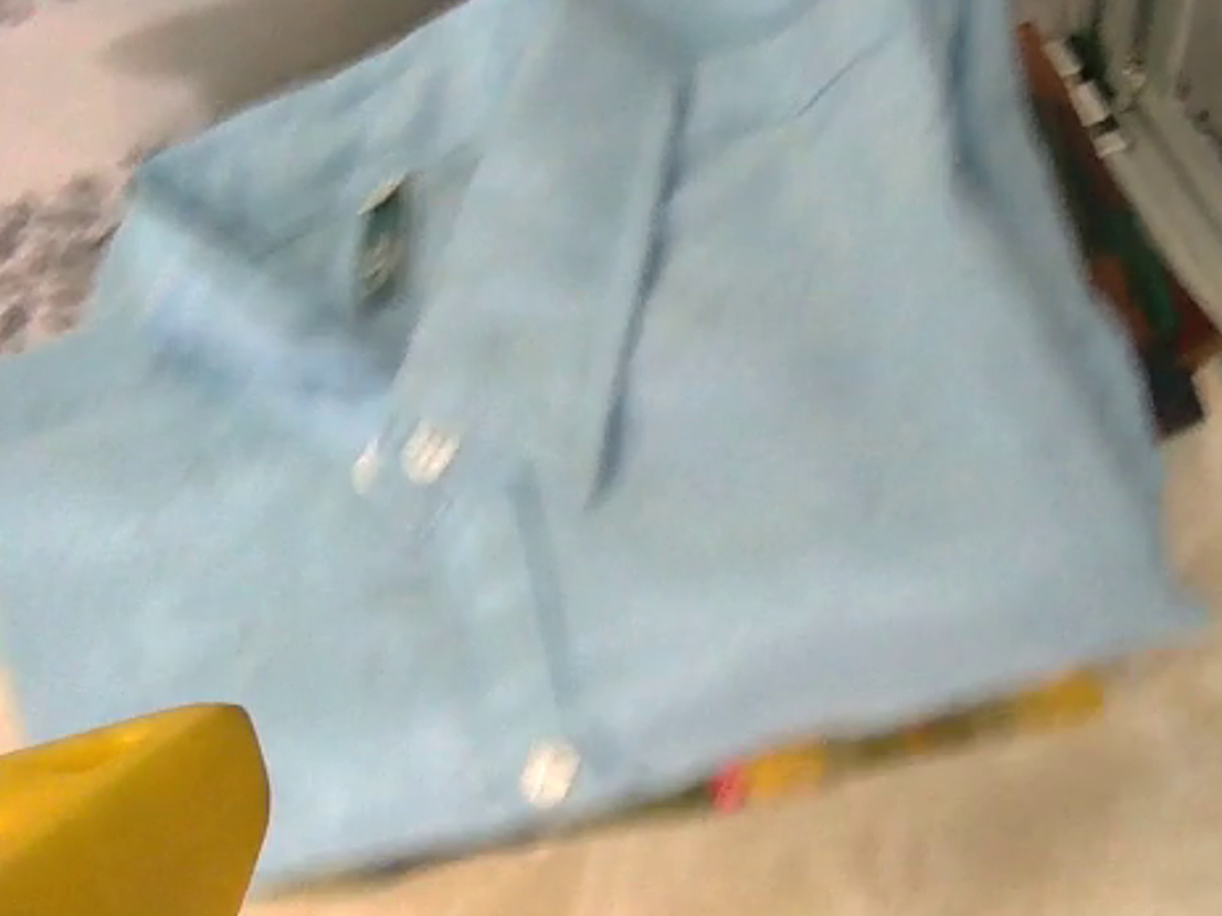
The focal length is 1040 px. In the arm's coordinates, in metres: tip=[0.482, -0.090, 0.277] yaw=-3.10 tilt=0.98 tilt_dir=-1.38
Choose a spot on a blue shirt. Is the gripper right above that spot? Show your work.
Blue shirt: at (608, 407)
Spot straight below the gripper: (951, 887)
Error right in the picture ≈ -0.058 m
Error up in the picture ≈ 0.090 m
Picture right, in the arm's axes = (cos(yaw), sin(yaw)) = (cos(-3.10), sin(-3.10)) = (-0.999, -0.042)
Picture up, in the arm's axes = (-sin(yaw), cos(yaw)) = (0.042, -0.999)
Move = error right * picture right + error up * picture up = -0.058 * (-0.999, -0.042) + 0.090 * (0.042, -0.999) = (0.062, -0.087) m
New position = tip + move = (0.482, -0.090) + (0.062, -0.087) = (0.544, -0.177) m
Length of the move = sqrt(0.062^2 + (-0.087)^2) = 0.107 m
Lined up (within 0.02 m)? 0.107 >= 0.02, so no
